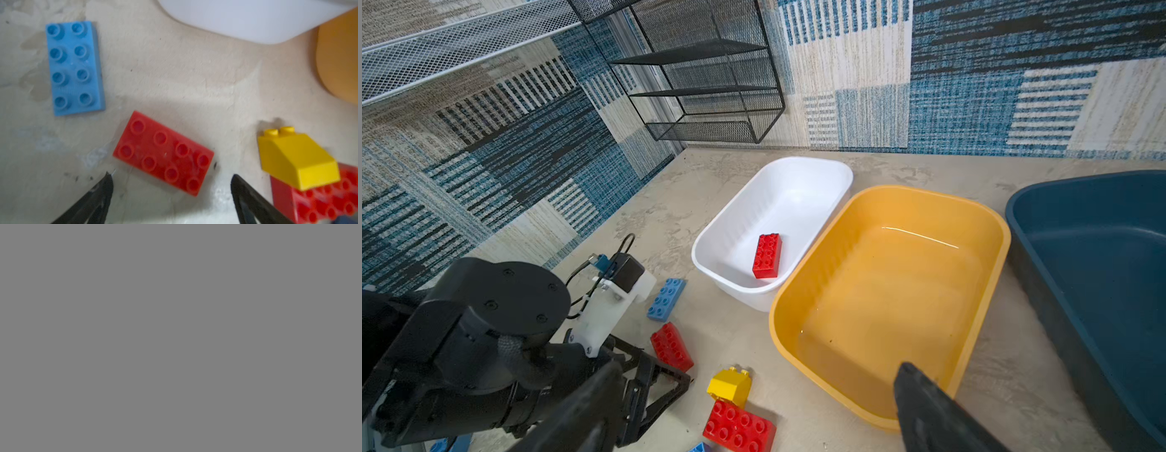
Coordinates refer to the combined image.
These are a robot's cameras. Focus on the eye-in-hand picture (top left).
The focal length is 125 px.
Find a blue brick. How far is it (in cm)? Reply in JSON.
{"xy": [74, 67], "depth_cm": 9.1}
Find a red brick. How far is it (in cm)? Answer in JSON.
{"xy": [163, 153], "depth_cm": 8.8}
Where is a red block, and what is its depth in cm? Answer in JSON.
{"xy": [319, 201], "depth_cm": 9.6}
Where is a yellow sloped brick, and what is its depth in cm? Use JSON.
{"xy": [296, 159], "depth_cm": 8.8}
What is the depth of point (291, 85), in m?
0.121
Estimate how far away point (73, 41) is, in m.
0.092
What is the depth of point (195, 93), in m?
0.110
